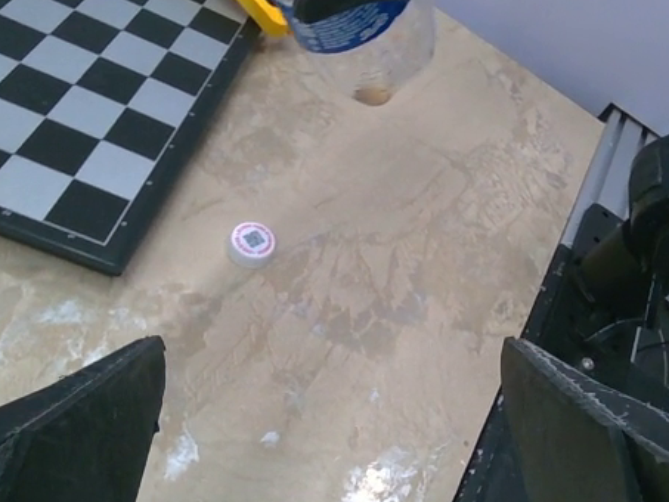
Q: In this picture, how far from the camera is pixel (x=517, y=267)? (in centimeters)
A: roughly 45.9 centimeters
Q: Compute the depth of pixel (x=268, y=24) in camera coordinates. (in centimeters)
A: roughly 48.5 centimeters
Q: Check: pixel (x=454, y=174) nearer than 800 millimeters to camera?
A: yes
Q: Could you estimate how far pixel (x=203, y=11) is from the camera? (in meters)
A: roughly 0.478 meters
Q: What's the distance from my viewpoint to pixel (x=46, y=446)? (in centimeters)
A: roughly 9.4 centimeters
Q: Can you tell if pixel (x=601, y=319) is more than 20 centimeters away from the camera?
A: yes
